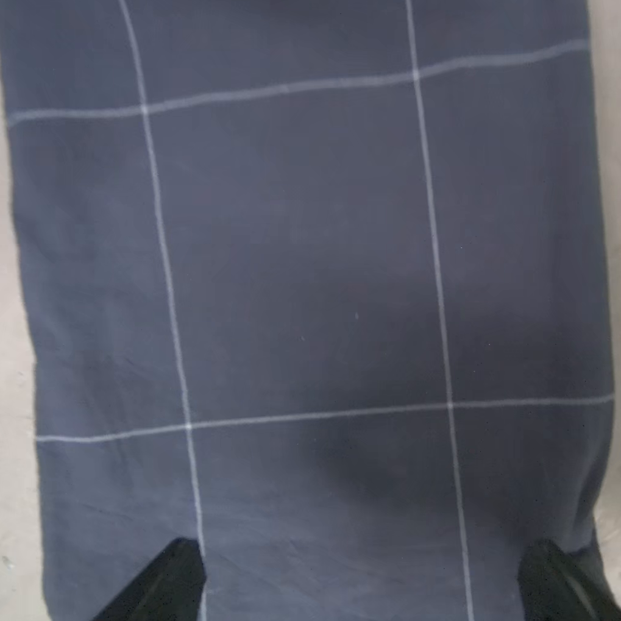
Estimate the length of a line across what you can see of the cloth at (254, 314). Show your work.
Real size ≈ 20.6 cm
Edge pixels: (30, 327), (607, 296)
Apparent size = √((607 − 30)² + (327 − 296)²) = 578 px
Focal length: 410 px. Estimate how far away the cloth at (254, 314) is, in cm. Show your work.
Distance from the camera = focal length × real size / apparent size = 410 × 20.6 / 578 = 14.6 cm
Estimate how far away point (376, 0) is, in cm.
13.3
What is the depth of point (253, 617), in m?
0.16
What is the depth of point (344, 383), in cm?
14.5
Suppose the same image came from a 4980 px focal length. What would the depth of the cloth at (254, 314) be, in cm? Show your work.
Distance from the camera = focal length × real size / apparent size = 4980 × 20.6 / 578 = 177.5 cm
